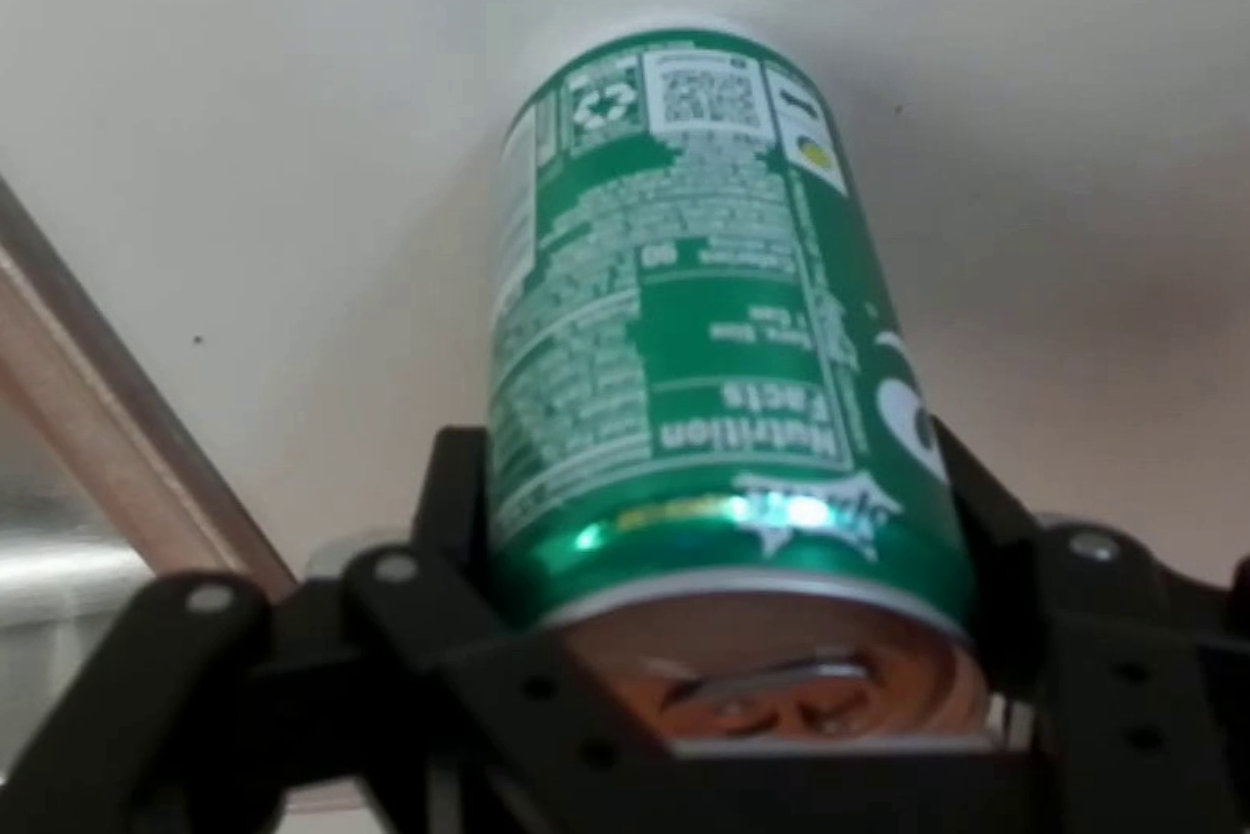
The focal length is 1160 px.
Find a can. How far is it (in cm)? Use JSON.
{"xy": [724, 535], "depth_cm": 11.5}
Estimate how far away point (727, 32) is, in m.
0.179
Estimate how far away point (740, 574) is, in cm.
11.4
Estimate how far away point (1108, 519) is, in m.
0.261
